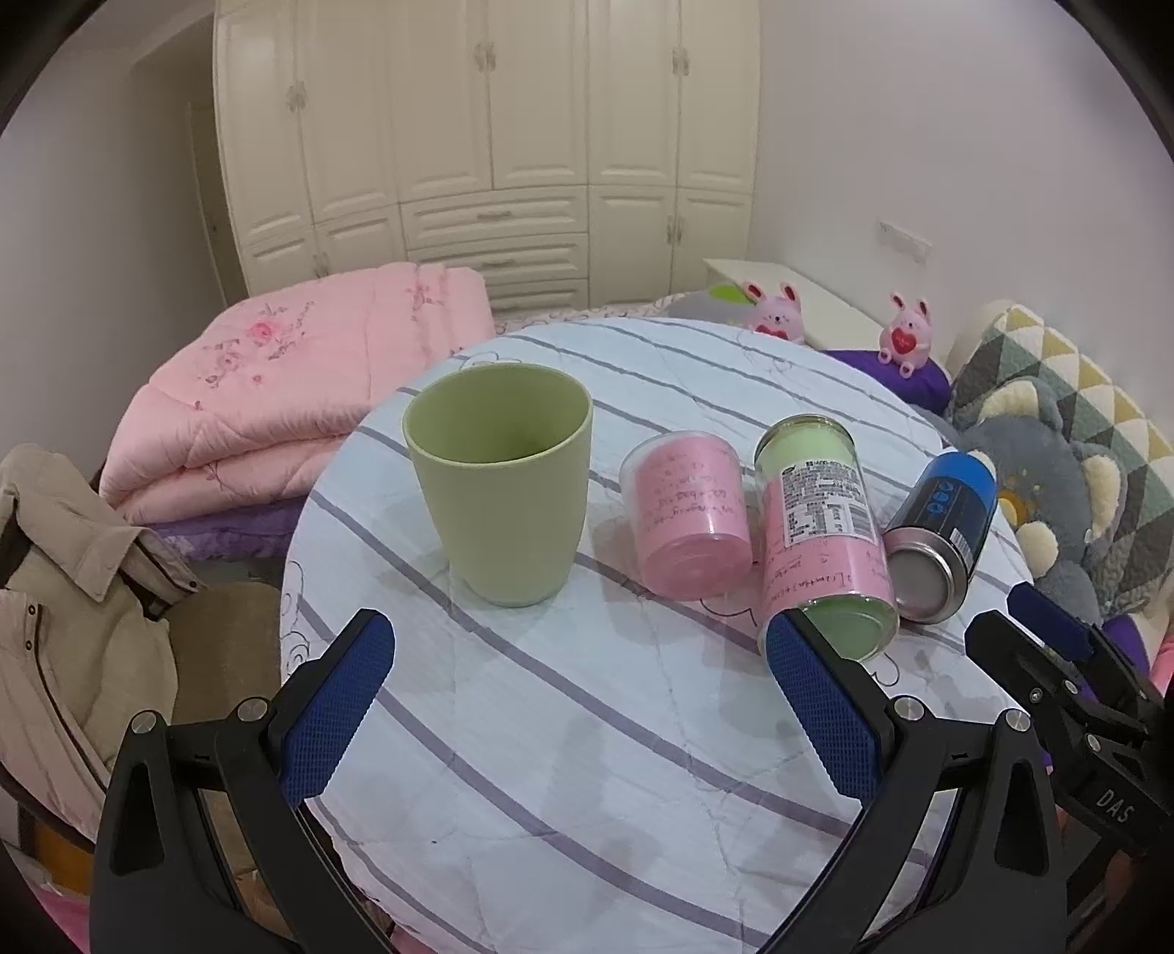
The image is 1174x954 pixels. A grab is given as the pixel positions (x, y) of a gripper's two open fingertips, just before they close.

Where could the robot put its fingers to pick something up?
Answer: [[404, 475], [602, 448]]

